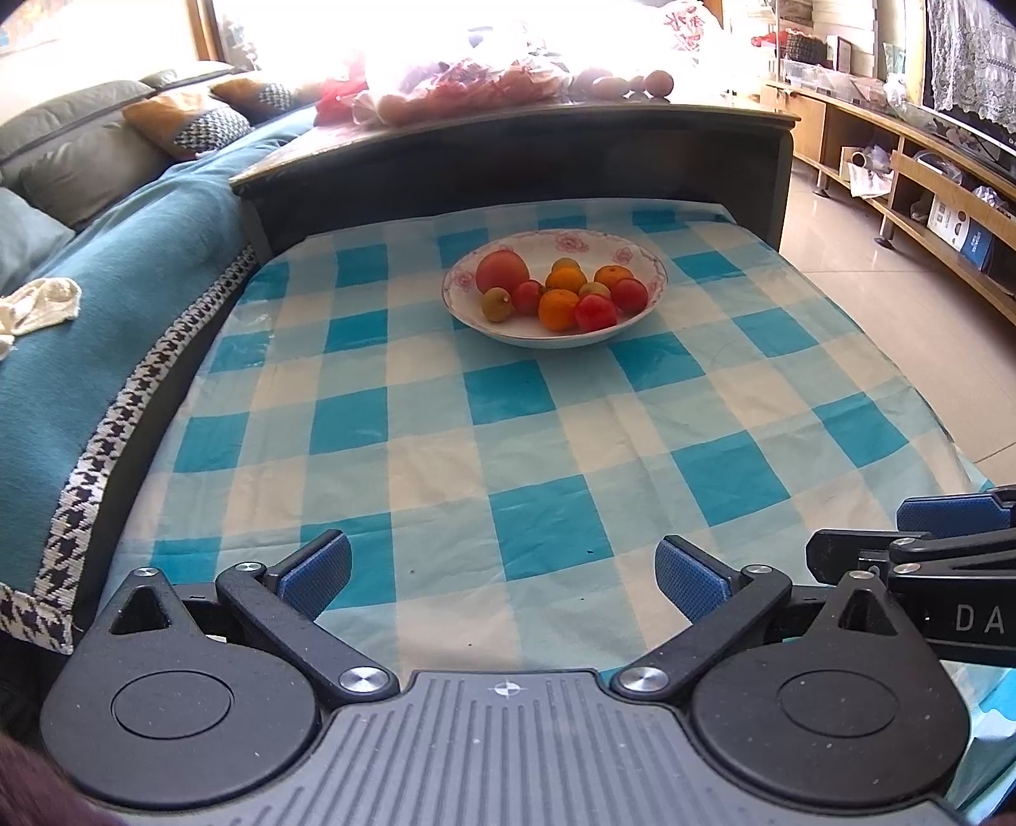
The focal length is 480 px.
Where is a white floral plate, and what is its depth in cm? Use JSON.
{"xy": [594, 250], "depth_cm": 41.7}
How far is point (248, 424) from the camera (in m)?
0.32
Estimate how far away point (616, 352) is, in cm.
34.3
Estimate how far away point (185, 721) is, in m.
0.04
